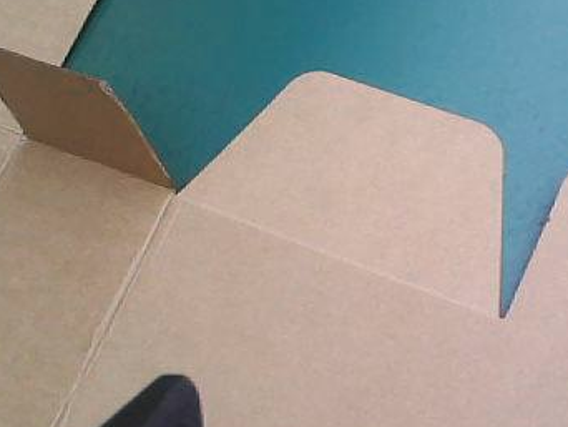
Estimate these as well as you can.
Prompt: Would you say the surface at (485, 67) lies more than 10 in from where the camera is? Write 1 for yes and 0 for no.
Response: 1

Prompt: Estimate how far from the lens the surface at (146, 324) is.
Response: Around 16.9 in.

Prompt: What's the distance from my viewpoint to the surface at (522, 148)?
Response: Around 16.7 in.

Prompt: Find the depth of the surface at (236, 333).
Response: Around 16.5 in.

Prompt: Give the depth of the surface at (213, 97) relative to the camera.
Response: Around 18.4 in.

